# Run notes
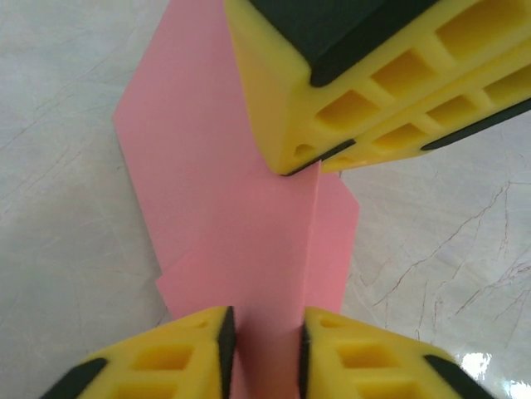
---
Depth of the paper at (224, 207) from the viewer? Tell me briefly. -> It's 109 millimeters away.
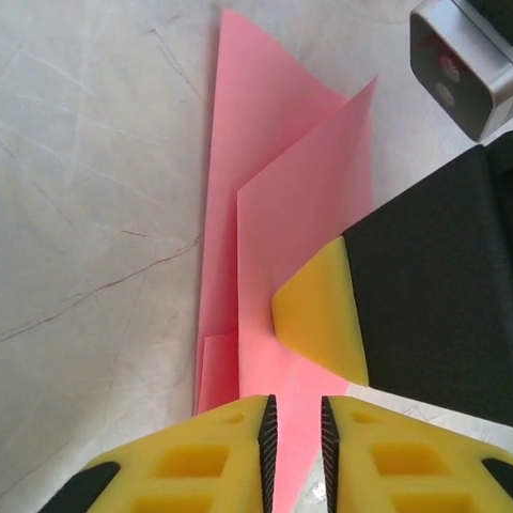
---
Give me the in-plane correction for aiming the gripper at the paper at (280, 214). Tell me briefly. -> Go 6 millimeters left and 21 millimeters up.
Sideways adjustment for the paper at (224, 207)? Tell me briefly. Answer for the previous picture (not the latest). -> For the paper at (224, 207): 13 millimeters left.
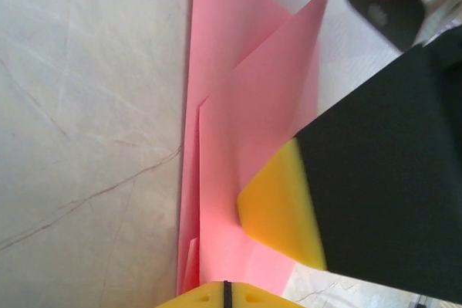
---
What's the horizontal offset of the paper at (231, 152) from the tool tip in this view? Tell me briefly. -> 1 millimeter right to line up with the paper at (231, 152).
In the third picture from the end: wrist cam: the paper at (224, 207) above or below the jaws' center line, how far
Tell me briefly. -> Approximately 22 millimeters up.
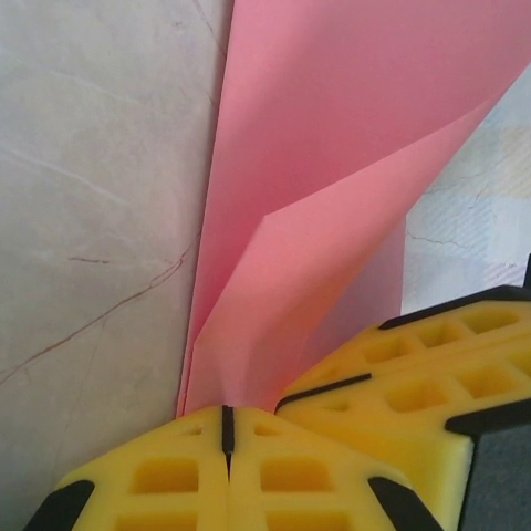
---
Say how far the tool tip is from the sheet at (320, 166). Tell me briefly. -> About 62 millimeters straight-line.
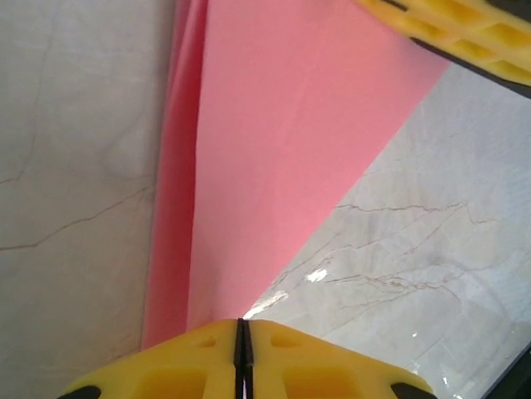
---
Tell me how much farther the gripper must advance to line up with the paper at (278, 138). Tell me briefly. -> Looks like 22 millimeters.
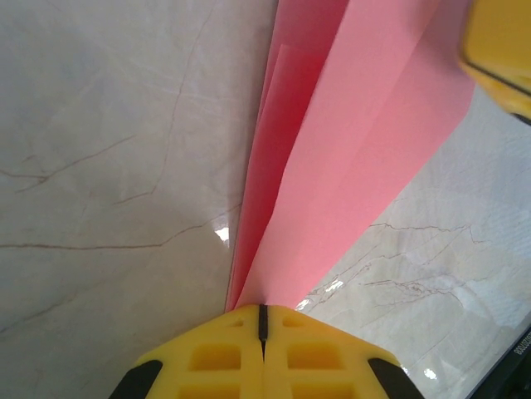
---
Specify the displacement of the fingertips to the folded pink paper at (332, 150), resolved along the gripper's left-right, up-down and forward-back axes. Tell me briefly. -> I'd say 20 millimeters right, 44 millimeters up and 22 millimeters forward.
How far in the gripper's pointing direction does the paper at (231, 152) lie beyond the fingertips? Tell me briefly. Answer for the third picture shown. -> 39 millimeters forward.
